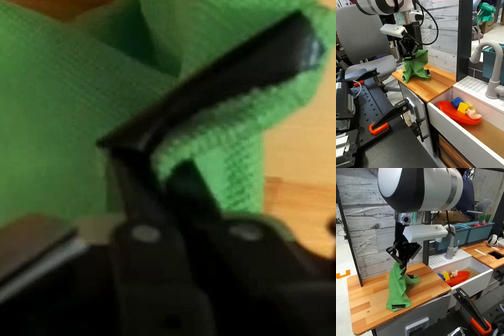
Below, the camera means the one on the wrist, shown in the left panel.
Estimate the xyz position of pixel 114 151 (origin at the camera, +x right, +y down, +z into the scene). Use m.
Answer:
(-0.011, -0.004, 0.165)

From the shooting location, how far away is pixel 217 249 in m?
0.129

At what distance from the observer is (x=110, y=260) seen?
0.399 feet

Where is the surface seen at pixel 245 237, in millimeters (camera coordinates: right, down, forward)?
(12, 11, 132)

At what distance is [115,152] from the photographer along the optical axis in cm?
16.5

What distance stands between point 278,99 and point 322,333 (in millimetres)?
79

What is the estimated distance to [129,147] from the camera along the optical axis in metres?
0.164

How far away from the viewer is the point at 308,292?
10.9cm

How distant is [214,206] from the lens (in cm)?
14.5

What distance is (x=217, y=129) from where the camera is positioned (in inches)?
6.66

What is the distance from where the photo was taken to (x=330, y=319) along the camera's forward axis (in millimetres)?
104

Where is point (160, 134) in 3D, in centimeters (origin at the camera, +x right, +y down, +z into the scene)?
(-0.2, -0.7, 16.6)

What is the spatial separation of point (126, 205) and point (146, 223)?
0.039 ft

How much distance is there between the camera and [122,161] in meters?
0.163
